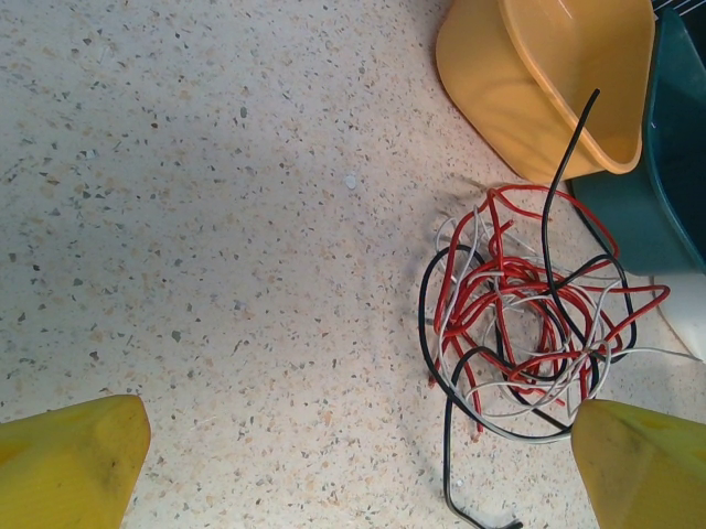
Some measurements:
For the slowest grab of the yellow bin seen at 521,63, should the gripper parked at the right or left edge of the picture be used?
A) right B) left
B) left
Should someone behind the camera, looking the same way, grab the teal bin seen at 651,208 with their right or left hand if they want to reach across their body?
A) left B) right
A) left
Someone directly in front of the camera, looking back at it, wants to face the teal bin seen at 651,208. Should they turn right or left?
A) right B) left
B) left
